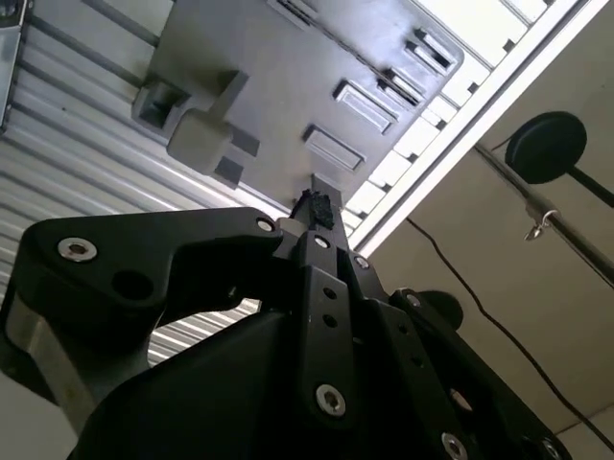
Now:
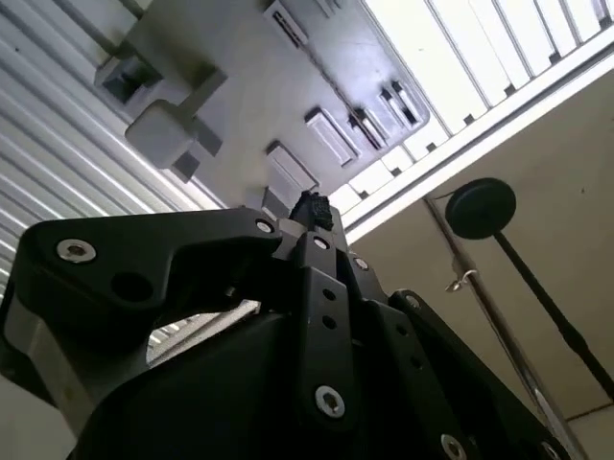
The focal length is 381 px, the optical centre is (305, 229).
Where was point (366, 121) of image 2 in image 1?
[396, 79]
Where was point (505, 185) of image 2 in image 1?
[568, 116]
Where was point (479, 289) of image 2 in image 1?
[564, 229]
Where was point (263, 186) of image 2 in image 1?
[308, 174]
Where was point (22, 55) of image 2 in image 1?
[69, 112]
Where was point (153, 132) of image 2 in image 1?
[191, 141]
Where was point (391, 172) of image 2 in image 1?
[436, 126]
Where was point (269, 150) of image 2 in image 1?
[306, 137]
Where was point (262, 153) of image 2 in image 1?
[300, 141]
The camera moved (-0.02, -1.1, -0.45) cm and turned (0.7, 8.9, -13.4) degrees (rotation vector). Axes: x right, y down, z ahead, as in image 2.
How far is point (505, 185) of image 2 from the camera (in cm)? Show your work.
Same point in image 1: (568, 116)
Lens distortion: small
With the camera's turn undone = (568, 116) rotated by (-0.7, -8.9, 13.4) degrees = (504, 182)
Parallax in y = 182 − 185 = -3 px, too small to triangulate
Estimated depth ≈ 123.4 cm
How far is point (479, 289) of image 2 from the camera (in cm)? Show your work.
Same point in image 1: (564, 229)
Lens distortion: small
With the camera's turn undone = (564, 229) rotated by (-0.7, -8.9, 13.4) degrees = (479, 282)
Parallax in y = 282 − 289 = -7 px, too small to triangulate
Estimated depth ≈ 51.4 cm
